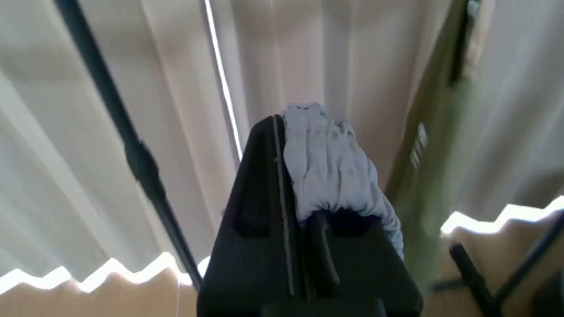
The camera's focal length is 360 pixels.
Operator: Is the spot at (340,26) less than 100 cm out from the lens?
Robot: Yep
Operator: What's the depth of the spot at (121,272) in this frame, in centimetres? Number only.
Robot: 101.0
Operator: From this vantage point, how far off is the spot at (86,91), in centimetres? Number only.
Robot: 59.1
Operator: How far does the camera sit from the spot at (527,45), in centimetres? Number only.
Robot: 65.7
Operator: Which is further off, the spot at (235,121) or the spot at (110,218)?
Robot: spot at (110,218)
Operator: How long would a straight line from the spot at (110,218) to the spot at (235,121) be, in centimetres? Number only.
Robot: 44.7
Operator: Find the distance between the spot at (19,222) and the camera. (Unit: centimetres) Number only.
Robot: 81.3
